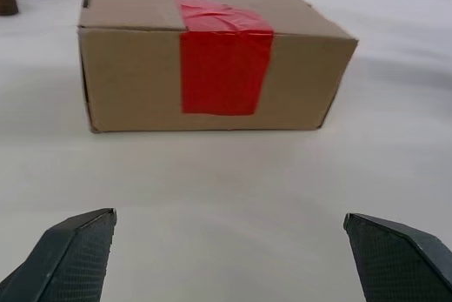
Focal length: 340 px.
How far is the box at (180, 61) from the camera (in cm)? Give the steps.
Physical span ~ 15.3 cm
Endpoints: (81, 61), (348, 61)
Apparent span = 348 - 81 = 267 px
Depth = focal length * physical span / apparent span = 340 * 15.3 / 267 = 19.5 cm
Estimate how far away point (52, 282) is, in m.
0.06
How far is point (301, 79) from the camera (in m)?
0.21
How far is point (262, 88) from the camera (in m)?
0.21
